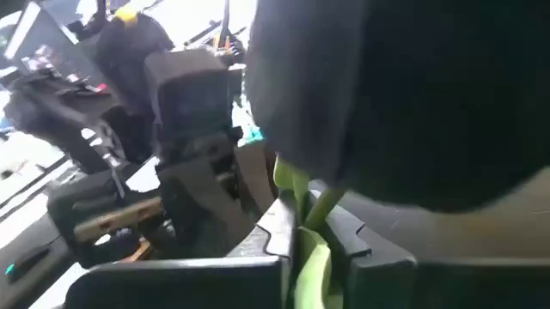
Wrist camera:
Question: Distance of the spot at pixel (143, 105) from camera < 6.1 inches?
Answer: nope

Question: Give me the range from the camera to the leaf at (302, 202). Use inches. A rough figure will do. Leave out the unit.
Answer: 4

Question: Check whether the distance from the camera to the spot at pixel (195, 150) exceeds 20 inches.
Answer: nope

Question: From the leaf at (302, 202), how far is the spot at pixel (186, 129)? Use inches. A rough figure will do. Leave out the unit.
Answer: 5

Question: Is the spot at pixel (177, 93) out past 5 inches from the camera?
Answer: yep

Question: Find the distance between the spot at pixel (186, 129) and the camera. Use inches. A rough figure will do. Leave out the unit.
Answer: 7

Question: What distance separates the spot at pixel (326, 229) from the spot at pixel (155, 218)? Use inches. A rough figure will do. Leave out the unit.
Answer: 5

